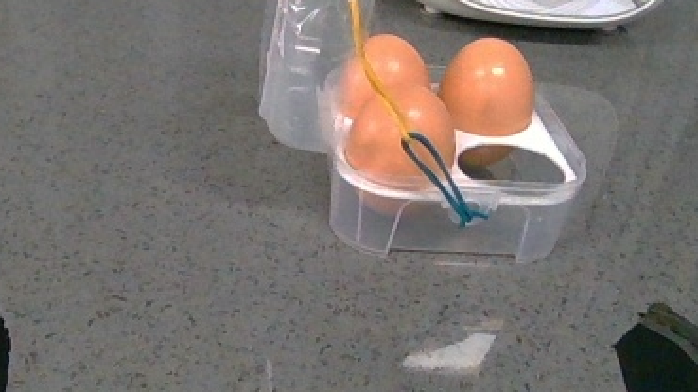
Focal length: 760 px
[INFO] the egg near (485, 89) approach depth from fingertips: 218 millimetres
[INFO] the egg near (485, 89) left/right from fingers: Right: 93 millimetres
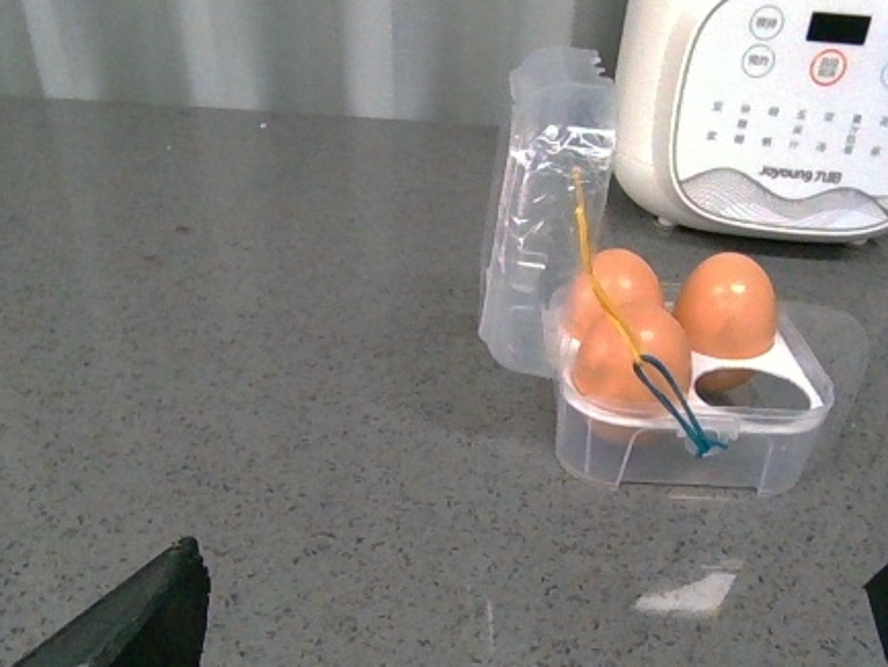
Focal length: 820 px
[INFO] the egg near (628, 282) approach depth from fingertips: 216 millimetres
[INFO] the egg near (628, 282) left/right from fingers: Right: 53 millimetres
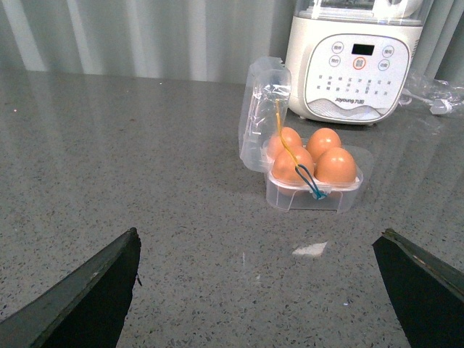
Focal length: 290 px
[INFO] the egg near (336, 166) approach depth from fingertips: 176 millimetres
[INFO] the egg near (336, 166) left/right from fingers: Right: 95 millimetres
